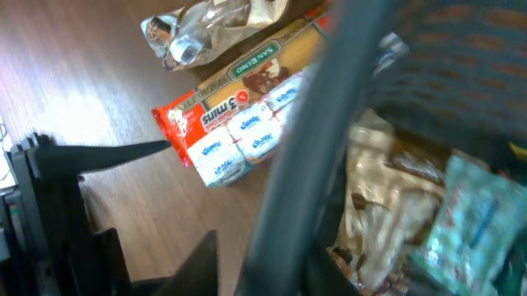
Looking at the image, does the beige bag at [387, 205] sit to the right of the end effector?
yes
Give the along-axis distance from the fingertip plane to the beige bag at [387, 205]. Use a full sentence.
For the fingertips to be even with the beige bag at [387, 205], the arm must advance 0.164 m.
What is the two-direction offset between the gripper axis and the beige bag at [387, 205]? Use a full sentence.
Aligning the claw with the beige bag at [387, 205] in the end effector's frame takes 0.135 m right and 0.105 m down.
